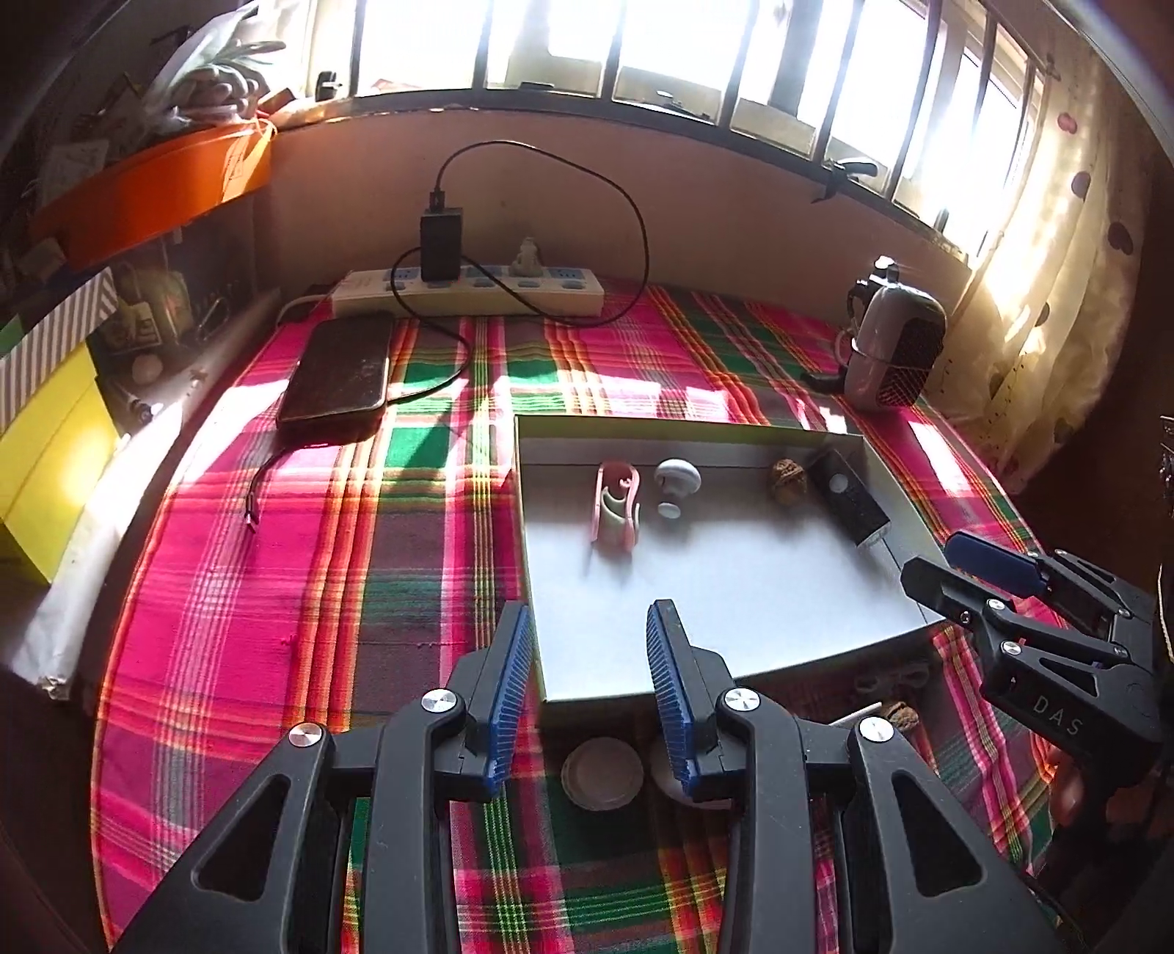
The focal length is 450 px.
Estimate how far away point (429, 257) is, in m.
0.351
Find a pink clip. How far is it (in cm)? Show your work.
Pixel: (617, 478)
Edge pixels: (593, 503), (637, 507)
Span in pixels = √((637 − 593)² + (507 − 503)²) = 44 px
Physical span ≈ 2.2 cm
Depth = focal length × physical span ÷ span in pixels = 450 × 2.2 ÷ 44 = 22.5 cm
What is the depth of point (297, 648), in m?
0.159
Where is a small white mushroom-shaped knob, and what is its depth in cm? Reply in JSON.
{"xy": [679, 478], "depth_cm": 23.6}
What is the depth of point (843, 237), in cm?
47.1
